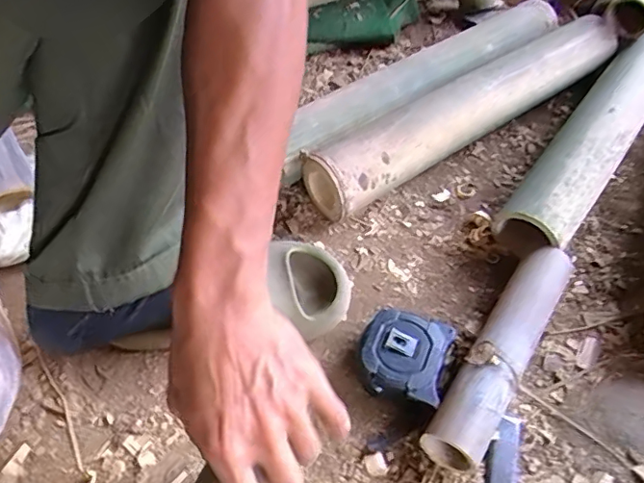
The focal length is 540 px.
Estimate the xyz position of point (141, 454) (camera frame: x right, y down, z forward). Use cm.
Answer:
(-15.2, 18.1, 45.6)

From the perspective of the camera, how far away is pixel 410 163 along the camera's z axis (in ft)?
2.04

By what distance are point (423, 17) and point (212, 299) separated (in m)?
0.76

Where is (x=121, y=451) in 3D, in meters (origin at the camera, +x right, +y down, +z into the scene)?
(-0.170, 0.178, 0.457)

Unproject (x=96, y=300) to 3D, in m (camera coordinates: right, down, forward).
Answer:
(-0.181, 0.048, 0.433)

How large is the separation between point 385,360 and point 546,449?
159 mm

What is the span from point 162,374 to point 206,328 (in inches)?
8.90

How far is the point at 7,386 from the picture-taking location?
45.9 centimetres

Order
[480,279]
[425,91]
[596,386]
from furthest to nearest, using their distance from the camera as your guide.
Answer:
1. [425,91]
2. [480,279]
3. [596,386]

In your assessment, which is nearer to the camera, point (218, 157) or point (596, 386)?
point (218, 157)

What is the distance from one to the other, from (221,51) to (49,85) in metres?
0.15

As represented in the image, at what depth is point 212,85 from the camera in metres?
0.29

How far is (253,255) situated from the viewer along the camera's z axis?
1.013 ft

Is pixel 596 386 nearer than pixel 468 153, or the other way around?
pixel 596 386

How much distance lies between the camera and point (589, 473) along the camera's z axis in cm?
45.5

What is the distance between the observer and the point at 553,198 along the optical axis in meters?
0.57

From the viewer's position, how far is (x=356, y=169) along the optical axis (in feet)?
1.90

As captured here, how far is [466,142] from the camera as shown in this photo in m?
0.68

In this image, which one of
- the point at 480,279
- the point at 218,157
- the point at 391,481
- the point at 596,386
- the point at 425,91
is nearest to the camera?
the point at 218,157

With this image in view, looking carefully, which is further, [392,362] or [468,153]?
[468,153]

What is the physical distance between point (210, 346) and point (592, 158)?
19.84 inches

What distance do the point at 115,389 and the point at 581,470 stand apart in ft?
1.36

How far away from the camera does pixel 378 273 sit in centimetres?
58.0
